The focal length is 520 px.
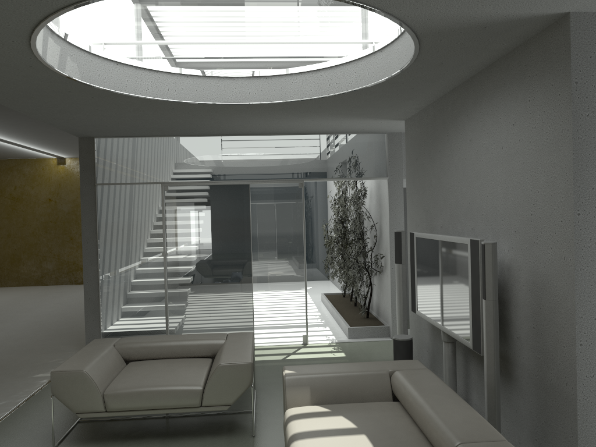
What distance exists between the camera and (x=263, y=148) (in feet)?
21.6

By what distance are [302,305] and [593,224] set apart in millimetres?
4275

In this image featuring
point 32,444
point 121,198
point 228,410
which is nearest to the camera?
point 32,444

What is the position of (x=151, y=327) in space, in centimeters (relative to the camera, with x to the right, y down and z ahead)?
(-185, 132, 653)

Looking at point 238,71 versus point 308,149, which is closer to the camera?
point 238,71

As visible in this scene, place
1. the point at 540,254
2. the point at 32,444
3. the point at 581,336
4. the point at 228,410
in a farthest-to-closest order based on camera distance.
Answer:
the point at 228,410 → the point at 32,444 → the point at 540,254 → the point at 581,336

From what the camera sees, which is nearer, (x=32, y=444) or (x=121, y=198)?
(x=32, y=444)

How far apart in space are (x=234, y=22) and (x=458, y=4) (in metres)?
1.54

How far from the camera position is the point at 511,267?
346 cm

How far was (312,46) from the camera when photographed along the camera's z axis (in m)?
4.02

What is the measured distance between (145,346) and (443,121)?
10.9 ft

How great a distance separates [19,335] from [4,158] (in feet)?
23.7

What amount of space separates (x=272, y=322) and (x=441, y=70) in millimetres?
3919

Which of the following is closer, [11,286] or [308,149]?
[308,149]

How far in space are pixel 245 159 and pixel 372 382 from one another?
3797 millimetres

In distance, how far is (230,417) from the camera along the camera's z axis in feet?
14.1

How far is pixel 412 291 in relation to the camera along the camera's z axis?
4.97 metres

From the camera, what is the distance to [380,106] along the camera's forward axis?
16.6 feet

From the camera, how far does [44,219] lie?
43.7 feet

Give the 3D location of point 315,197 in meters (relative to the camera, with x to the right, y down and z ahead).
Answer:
(0.43, -0.64, 12.80)

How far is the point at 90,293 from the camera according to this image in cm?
647

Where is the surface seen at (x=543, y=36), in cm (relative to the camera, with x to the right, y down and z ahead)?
(142, -109, 300)

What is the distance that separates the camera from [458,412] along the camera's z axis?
9.05 feet
